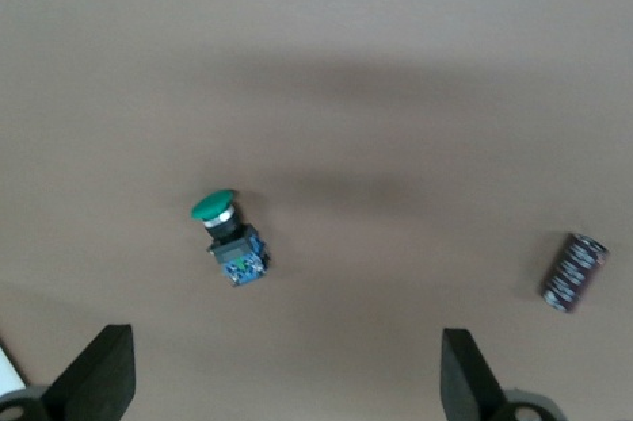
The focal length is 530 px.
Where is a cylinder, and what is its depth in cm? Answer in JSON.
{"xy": [582, 257], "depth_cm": 42.7}
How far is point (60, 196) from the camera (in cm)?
47.4
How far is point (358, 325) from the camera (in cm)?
48.8
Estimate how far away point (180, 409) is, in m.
0.531
